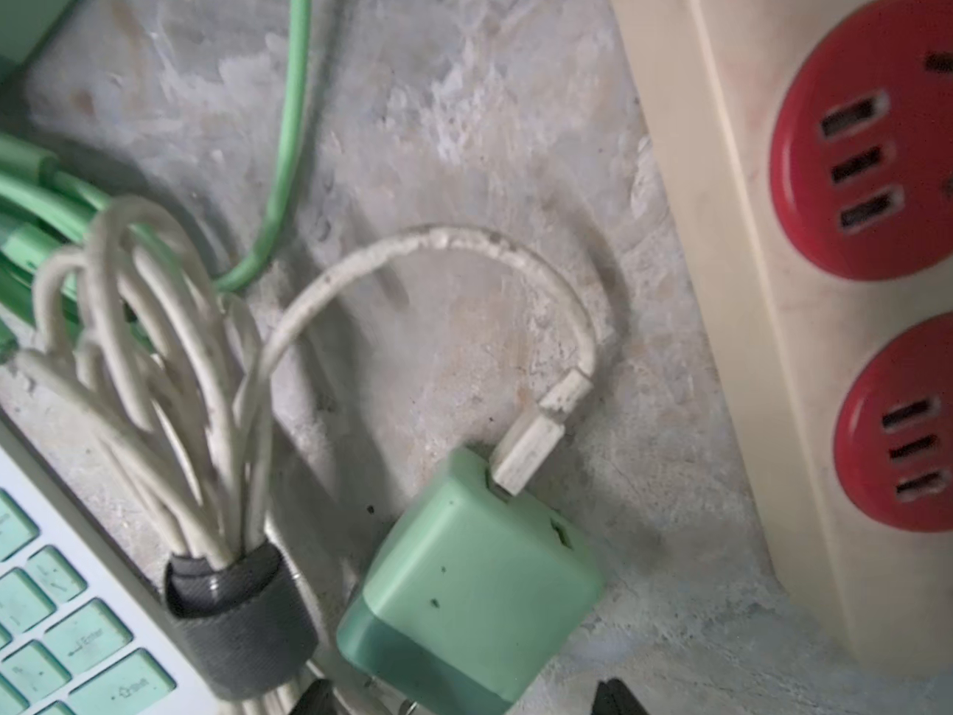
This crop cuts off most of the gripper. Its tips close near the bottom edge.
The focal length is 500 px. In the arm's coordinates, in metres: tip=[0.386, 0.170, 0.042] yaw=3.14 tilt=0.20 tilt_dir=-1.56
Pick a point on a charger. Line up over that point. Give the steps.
Charger: at (469, 588)
Going straight down, the gripper lands at: (457, 665)
Error right in the picture ≈ 0.003 m
Error up in the picture ≈ 0.017 m
Picture right, in the arm's axes = (cos(yaw), sin(yaw)) = (cos(3.14), sin(3.14)) = (-1.000, 0.002)
Picture up, in the arm's axes = (-sin(yaw), cos(yaw)) = (-0.002, -1.000)
Move = error right × picture right + error up × picture up = 0.003 × (-1.000, 0.002) + 0.017 × (-0.002, -1.000) = (-0.003, -0.017) m
Target = tip + move = (0.386, 0.170) + (-0.003, -0.017) = (0.383, 0.153) m
Length of the move = √((-0.003)² + (-0.017)²) = 0.017 m
Lined up already (within 0.02 m)? 0.017 < 0.02, so yes
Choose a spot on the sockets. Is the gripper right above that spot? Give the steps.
Sockets: at (906, 136)
Going straight down, the gripper lands at: (457, 665)
Error right in the picture ≈ 0.068 m
Error up in the picture ≈ 0.094 m
Picture right, in the arm's axes = (cos(yaw), sin(yaw)) = (cos(3.14), sin(3.14)) = (-1.000, 0.002)
Picture up, in the arm's axes = (-sin(yaw), cos(yaw)) = (-0.002, -1.000)
Move = error right × picture right + error up × picture up = 0.068 × (-1.000, 0.002) + 0.094 × (-0.002, -1.000) = (-0.068, -0.094) m
Target = tip + move = (0.386, 0.170) + (-0.068, -0.094) = (0.318, 0.076) m
Length of the move = √((-0.068)² + (-0.094)²) = 0.116 m
Lined up (within 0.02 m)? 0.116 ≥ 0.02, so no
